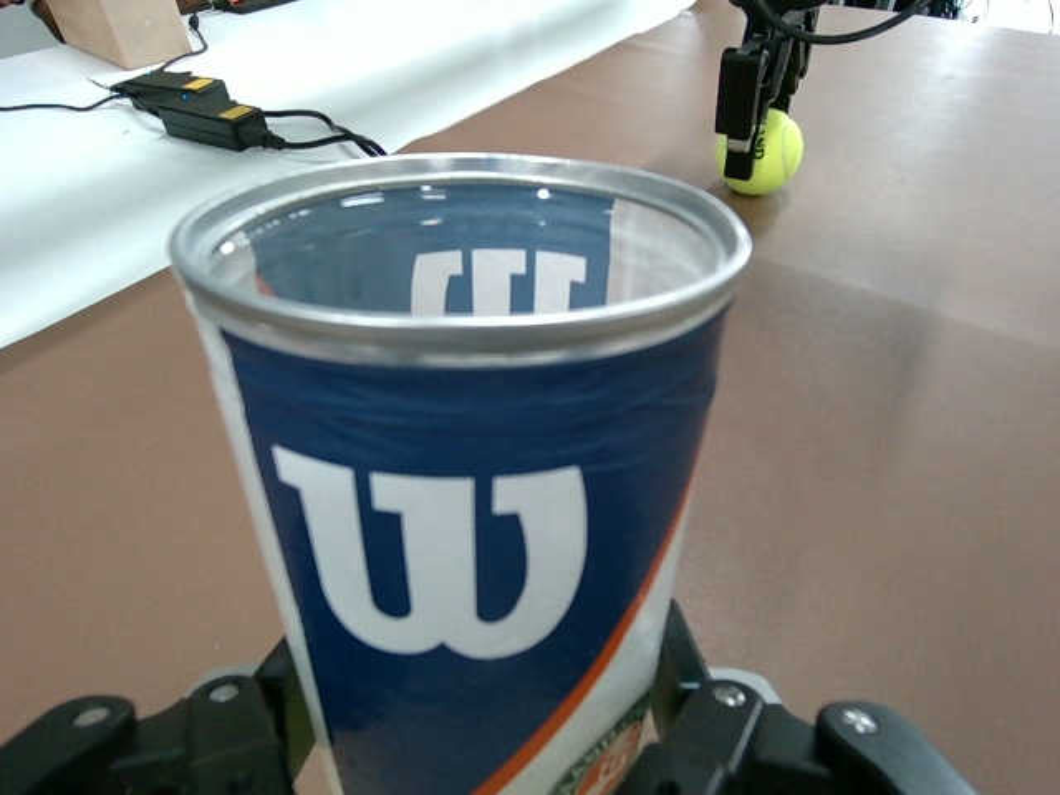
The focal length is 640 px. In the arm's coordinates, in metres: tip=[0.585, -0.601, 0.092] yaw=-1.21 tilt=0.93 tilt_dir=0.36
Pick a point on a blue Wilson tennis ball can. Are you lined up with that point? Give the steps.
Blue Wilson tennis ball can: at (461, 346)
Going straight down, the gripper lands at: (510, 769)
Offset right in the image ≈ 0.003 m
Offset up in the image ≈ -0.018 m, after correcting for the viewing angle (in raw pixels, the point is above the landing spot)
Image right, in the arm's axes = (cos(yaw), sin(yaw)) = (cos(-1.21), sin(-1.21)) = (0.353, -0.936)
Image up, in the arm's axes = (-sin(yaw), cos(yaw)) = (0.936, 0.353)
Move = offset right × image right + offset up × image up = 0.003 × (0.353, -0.936) + (-0.018) × (0.936, 0.353) = (-0.016, -0.009) m
New position = tip + move = (0.585, -0.601) + (-0.016, -0.009) = (0.569, -0.610) m
Distance to move = √((-0.016)² + (-0.009)²) = 0.018 m
Lined up (within 0.02 m)? 0.018 < 0.02, so yes
